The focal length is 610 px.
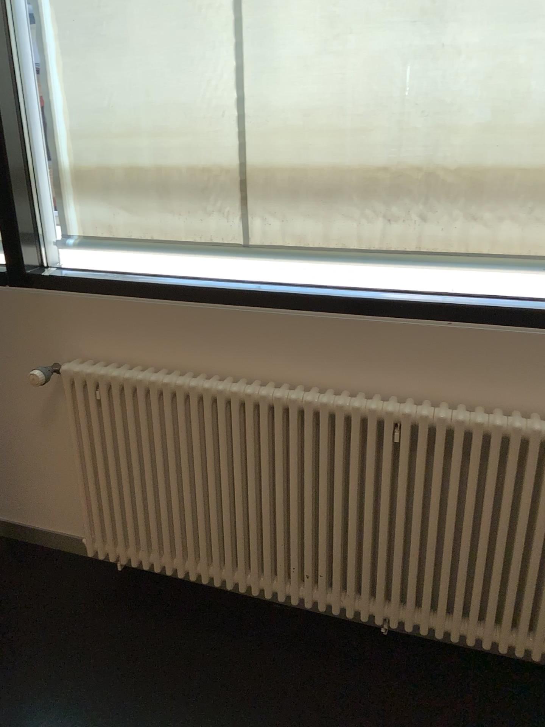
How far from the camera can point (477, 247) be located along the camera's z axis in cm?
172

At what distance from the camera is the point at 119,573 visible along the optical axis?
226cm

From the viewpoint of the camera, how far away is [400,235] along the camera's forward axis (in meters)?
1.80

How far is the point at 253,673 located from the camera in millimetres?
1849

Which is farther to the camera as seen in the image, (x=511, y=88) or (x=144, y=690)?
(x=144, y=690)

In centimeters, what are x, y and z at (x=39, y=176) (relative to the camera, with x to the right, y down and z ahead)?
(-76, -59, 198)

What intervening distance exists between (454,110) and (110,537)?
5.93 feet

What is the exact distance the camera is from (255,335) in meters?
1.83

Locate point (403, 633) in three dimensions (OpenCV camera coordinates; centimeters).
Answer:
(43, 90, 197)

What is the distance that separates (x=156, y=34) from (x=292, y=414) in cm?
123

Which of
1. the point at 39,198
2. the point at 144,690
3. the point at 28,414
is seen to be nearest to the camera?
the point at 144,690

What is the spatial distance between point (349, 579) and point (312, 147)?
132 centimetres

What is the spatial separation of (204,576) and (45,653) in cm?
55

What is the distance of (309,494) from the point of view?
184 centimetres

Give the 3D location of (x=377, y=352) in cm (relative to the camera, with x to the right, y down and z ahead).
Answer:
(30, -1, 171)

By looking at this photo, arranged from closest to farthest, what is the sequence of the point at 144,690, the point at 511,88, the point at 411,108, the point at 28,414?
the point at 511,88 < the point at 411,108 < the point at 144,690 < the point at 28,414

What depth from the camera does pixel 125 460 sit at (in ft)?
6.77

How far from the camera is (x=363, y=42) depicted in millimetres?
1678

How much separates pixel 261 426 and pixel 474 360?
2.09ft

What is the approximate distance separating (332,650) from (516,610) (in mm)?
579

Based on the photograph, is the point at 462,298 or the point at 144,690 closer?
the point at 462,298

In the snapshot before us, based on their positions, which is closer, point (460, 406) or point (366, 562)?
point (460, 406)

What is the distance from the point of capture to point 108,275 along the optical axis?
6.55ft
